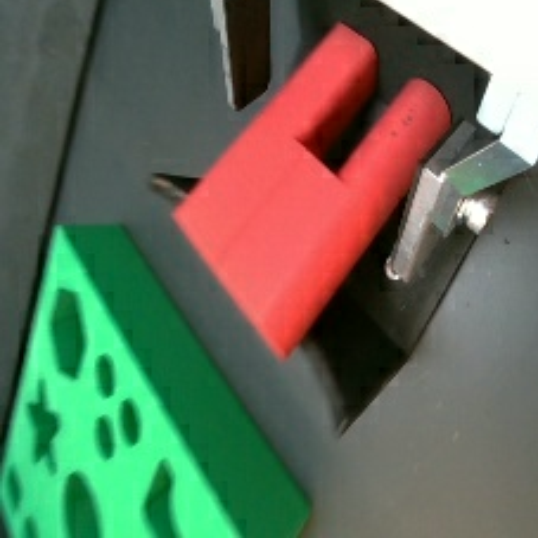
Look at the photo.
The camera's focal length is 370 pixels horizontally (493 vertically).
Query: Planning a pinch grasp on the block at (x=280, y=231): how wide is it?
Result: 2.5 inches
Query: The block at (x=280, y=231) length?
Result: 4.0 inches
